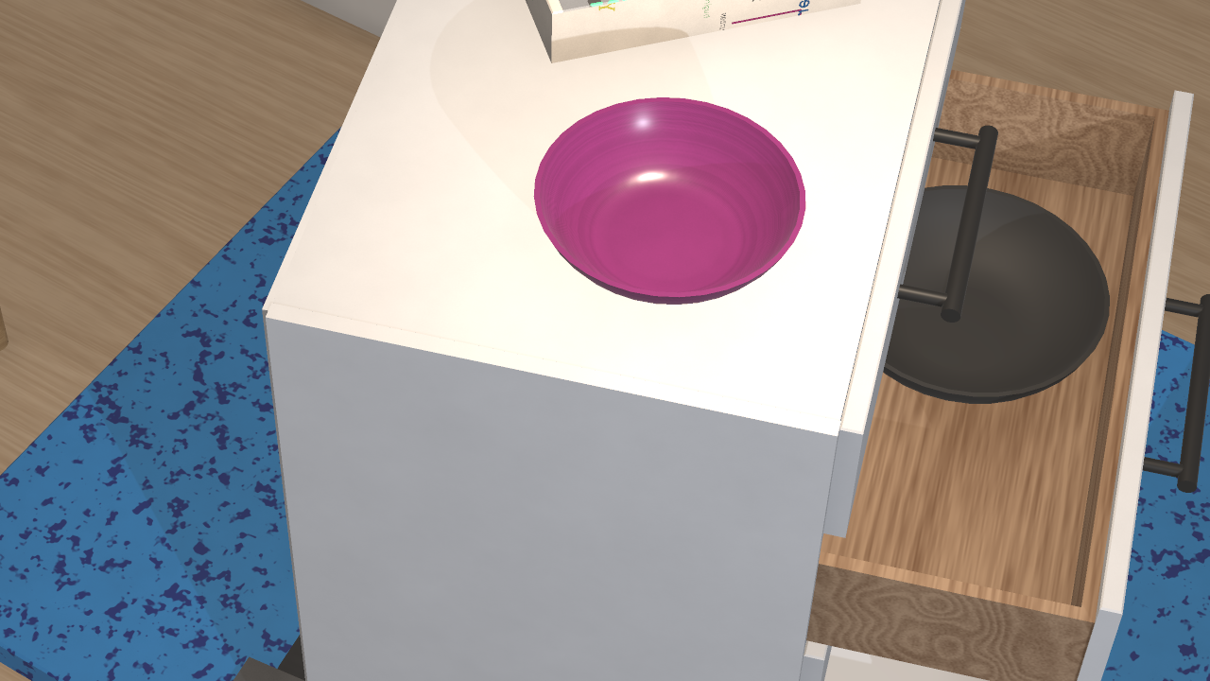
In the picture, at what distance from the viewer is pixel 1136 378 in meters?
1.428

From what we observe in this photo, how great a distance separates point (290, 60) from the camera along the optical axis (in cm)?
327.3

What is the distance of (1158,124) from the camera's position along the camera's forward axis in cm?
158.0

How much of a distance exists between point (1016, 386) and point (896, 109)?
0.215m

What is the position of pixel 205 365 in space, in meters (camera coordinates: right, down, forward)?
(-0.303, 0.019, 1.942)

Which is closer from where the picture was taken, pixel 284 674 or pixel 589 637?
pixel 589 637

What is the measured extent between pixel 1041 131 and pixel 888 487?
27.7 cm

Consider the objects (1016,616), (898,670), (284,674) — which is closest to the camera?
(1016,616)

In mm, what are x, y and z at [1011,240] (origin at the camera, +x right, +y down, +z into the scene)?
(251, -62, 1585)

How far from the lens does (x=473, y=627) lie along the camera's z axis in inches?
57.53

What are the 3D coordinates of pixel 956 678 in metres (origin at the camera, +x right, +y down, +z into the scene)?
(0.226, 0.217, 1.646)

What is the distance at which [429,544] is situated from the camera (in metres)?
1.408

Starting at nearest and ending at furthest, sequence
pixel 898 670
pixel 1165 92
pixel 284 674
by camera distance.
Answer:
pixel 898 670, pixel 284 674, pixel 1165 92

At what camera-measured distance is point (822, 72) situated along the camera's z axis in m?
1.413

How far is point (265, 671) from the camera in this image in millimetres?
1767

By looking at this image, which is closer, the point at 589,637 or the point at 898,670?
the point at 589,637

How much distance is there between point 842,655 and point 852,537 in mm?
213

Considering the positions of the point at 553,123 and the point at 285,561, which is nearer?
the point at 553,123

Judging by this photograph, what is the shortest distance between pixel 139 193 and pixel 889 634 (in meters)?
1.897

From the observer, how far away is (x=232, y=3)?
333.7 cm

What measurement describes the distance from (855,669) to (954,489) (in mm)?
209

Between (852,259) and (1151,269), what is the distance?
0.244m

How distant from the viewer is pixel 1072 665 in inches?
54.21
